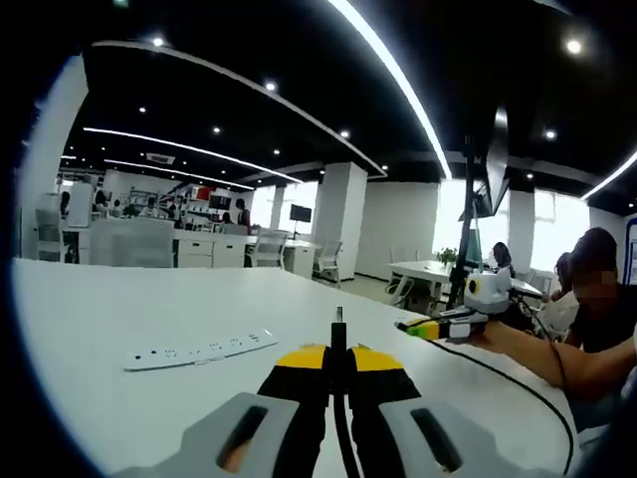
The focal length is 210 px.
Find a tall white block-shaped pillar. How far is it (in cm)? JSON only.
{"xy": [341, 198], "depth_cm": 432.0}
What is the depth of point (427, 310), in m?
2.598
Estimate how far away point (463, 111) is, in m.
2.057
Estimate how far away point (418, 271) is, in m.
1.970
